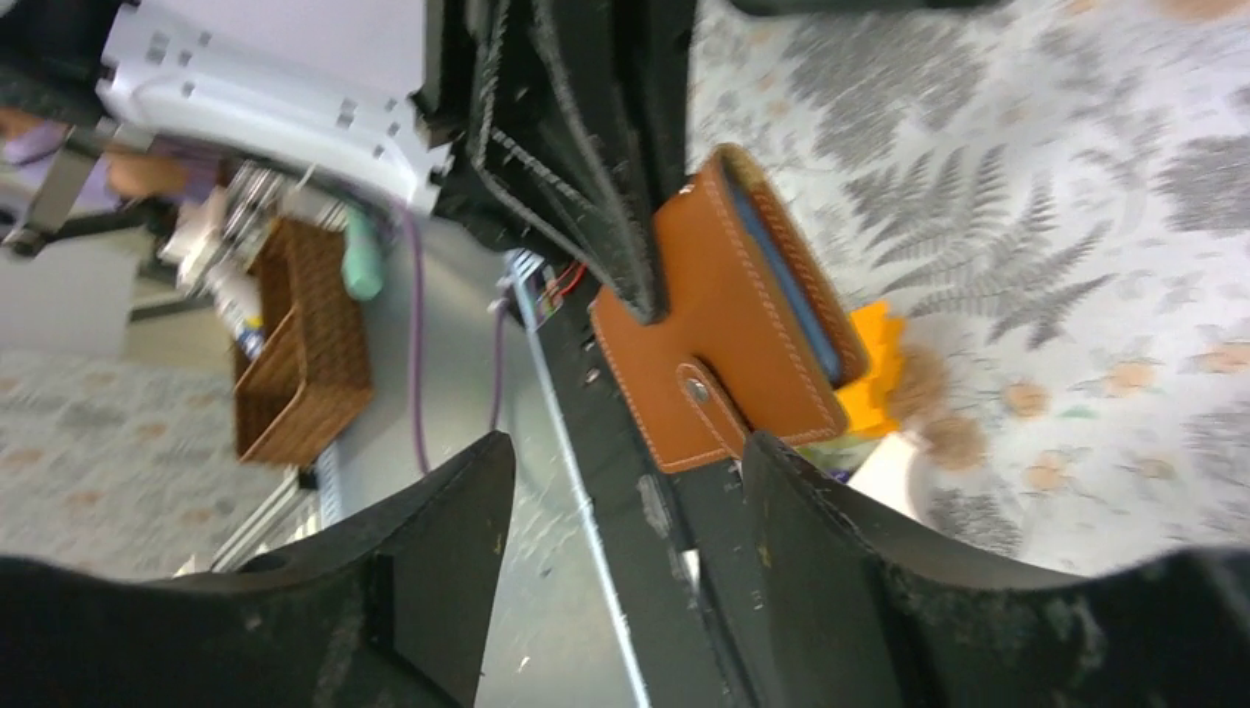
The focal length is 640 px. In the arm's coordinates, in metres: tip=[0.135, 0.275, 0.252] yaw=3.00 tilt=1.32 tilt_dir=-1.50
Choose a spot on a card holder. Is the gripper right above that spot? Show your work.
Card holder: pixel (723, 375)
Going straight down, the gripper lands at: (935, 526)
Gap right in the image: about -0.003 m
Gap up in the image: about 0.030 m
Image right, in the arm's axes = (cos(yaw), sin(yaw)) = (cos(3.00), sin(3.00)) = (-0.990, 0.141)
Image up, in the arm's axes = (-sin(yaw), cos(yaw)) = (-0.141, -0.990)
Move = gap right * image right + gap up * image up = -0.003 * (-0.990, 0.141) + 0.030 * (-0.141, -0.990) = (-0.001, -0.030) m
Target = tip + move = (0.135, 0.275) + (-0.001, -0.030) = (0.134, 0.245) m
Length of the move = sqrt((-0.001)^2 + (-0.030)^2) = 0.030 m
Lined up (within 0.02 m)? 0.030 >= 0.02, so no
